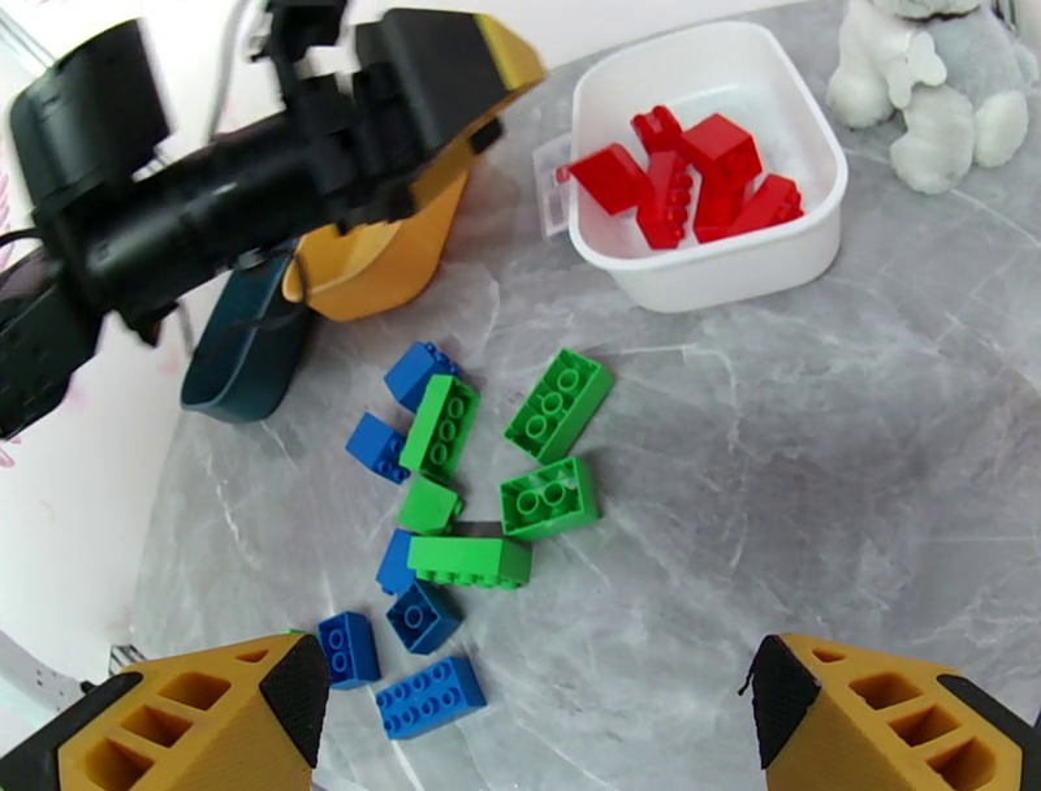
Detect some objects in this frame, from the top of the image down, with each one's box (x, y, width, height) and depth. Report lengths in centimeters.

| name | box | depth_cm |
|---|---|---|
| white plastic container | [569, 21, 279, 291] | 35.7 |
| red toy brick | [631, 105, 52, 49] | 34.3 |
| red toy brick | [679, 113, 84, 78] | 28.3 |
| red toy brick | [567, 143, 82, 72] | 31.0 |
| red toy brick | [636, 152, 58, 98] | 31.7 |
| red toy brick | [726, 174, 77, 63] | 27.5 |
| red toy brick | [694, 180, 58, 63] | 30.7 |
| blue toy brick | [384, 342, 77, 70] | 36.9 |
| green toy brick | [505, 349, 109, 115] | 30.9 |
| green toy brick | [399, 375, 81, 108] | 34.8 |
| blue toy brick | [346, 412, 64, 72] | 35.4 |
| green toy brick | [500, 458, 100, 83] | 29.2 |
| green toy brick | [398, 475, 67, 61] | 32.3 |
| blue toy brick | [376, 530, 40, 66] | 32.2 |
| green toy brick | [407, 536, 125, 53] | 27.5 |
| blue toy brick | [386, 582, 76, 74] | 29.1 |
| blue toy brick | [319, 611, 62, 79] | 31.3 |
| blue toy brick | [376, 657, 111, 83] | 25.8 |

